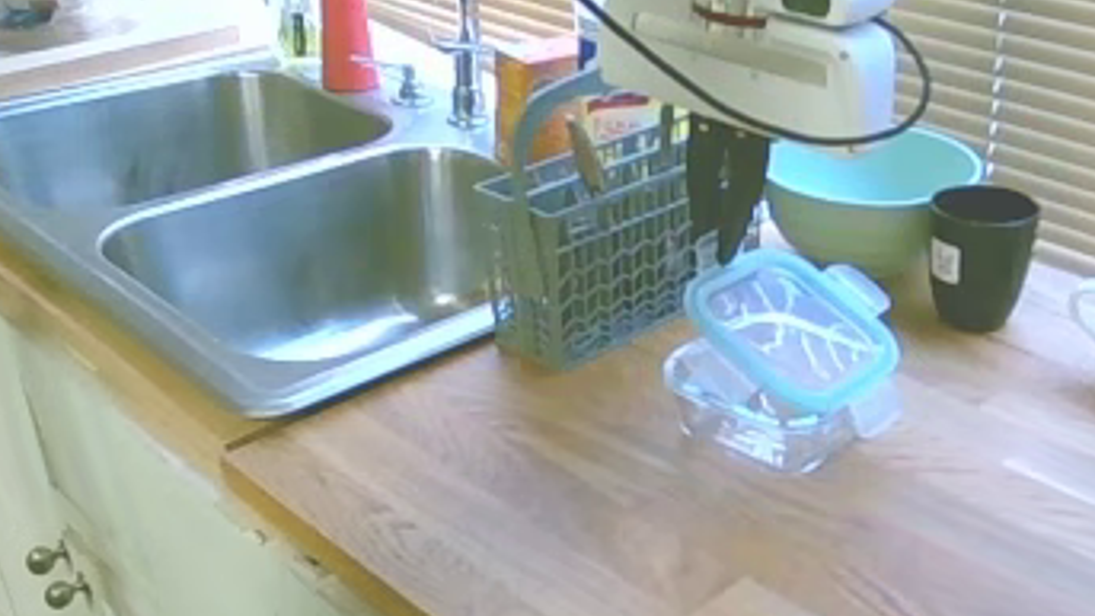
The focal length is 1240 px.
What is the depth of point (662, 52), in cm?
76.7
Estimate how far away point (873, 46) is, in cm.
69.4
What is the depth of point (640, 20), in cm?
77.1
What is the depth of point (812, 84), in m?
0.713
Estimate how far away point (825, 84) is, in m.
0.708
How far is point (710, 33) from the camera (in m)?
0.744
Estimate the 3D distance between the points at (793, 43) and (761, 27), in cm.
2.3
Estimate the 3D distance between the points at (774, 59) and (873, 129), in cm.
7.2
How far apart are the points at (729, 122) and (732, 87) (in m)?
0.026
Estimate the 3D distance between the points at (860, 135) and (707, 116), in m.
0.114
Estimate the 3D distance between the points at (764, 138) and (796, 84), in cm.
5.0
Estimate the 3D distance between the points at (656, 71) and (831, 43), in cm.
13.6
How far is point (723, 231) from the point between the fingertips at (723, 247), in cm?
2.2
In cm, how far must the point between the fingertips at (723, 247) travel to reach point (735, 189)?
5.1
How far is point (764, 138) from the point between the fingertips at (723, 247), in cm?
9.0
